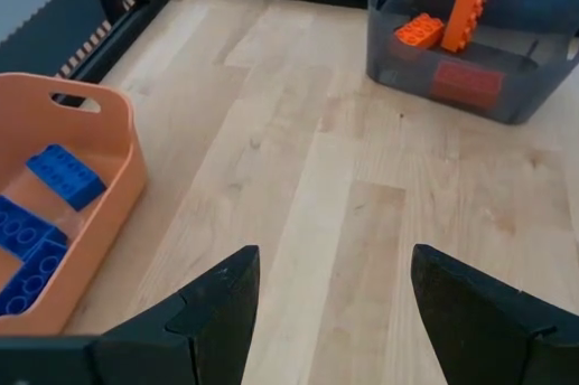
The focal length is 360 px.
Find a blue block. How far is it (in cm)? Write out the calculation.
Pixel: (58, 168)
Opposite edges: (54, 189), (79, 161)
Size in pixels = √((79 − 54)² + (189 − 161)²) = 38 px
Actual size ≈ 3.1 cm
Distance = focal length × actual size / size in pixels = 360 × 3.1 / 38 = 29.4 cm
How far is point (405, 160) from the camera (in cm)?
34.0
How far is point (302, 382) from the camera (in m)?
0.24
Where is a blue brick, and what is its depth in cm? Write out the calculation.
Pixel: (13, 228)
Opposite edges: (7, 249), (29, 211)
Size in pixels = √((29 − 7)² + (249 − 211)²) = 44 px
Actual size ≈ 3.1 cm
Distance = focal length × actual size / size in pixels = 360 × 3.1 / 44 = 25.4 cm
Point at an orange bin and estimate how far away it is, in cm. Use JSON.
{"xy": [3, 119], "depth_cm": 30.1}
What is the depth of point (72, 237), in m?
0.30
